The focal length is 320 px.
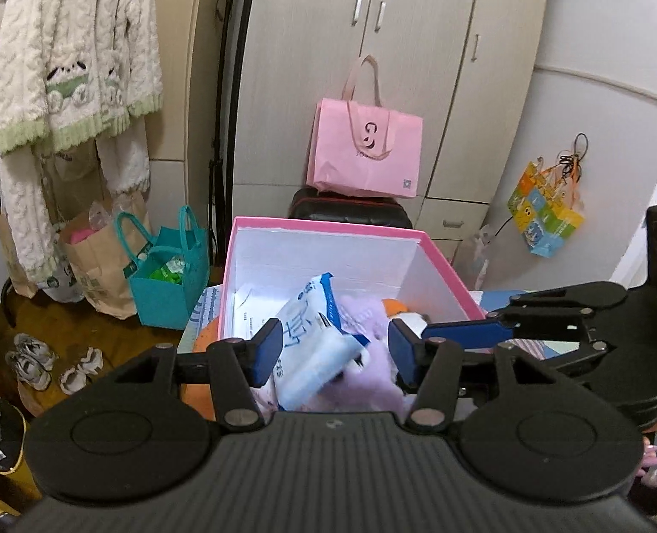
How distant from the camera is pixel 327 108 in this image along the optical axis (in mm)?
819

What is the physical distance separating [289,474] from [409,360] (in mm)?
76

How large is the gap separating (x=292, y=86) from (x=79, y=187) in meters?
0.86

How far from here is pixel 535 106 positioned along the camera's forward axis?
0.94 metres

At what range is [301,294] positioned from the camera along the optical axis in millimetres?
288

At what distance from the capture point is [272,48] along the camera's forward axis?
72.9 centimetres

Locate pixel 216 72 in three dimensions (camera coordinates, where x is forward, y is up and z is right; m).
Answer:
(0.981, 0.723, -0.427)

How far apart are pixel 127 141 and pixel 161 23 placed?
405 millimetres

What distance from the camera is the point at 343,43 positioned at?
2.477 ft

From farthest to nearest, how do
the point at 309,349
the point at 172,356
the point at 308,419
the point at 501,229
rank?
1. the point at 501,229
2. the point at 309,349
3. the point at 172,356
4. the point at 308,419

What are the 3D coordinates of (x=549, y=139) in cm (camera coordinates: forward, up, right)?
(88.5, 45.6, 81.0)

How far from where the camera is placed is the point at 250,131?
0.87 meters

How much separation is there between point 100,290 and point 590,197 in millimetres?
1543

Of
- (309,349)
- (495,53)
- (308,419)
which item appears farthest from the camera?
(495,53)

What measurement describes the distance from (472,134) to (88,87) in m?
1.21

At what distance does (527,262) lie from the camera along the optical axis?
40.50 inches

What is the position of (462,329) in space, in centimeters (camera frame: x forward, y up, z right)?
(18.5, -4.0, 8.4)

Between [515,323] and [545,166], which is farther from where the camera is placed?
[545,166]

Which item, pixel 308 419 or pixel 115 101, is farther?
pixel 115 101

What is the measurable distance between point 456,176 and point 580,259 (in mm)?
564

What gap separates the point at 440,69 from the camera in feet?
2.76

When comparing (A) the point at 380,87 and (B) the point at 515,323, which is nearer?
(B) the point at 515,323

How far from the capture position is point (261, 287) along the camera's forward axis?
1.149 feet
